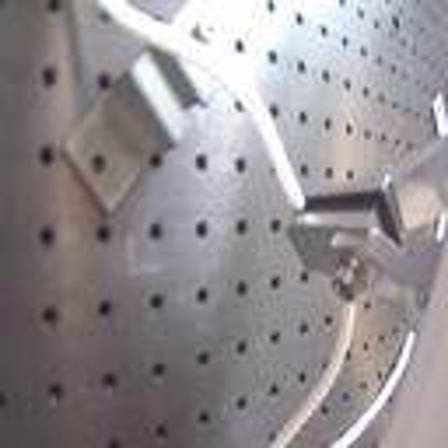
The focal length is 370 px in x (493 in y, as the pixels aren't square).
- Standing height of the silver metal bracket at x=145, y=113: 3 cm
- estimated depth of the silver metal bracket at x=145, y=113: 14 cm
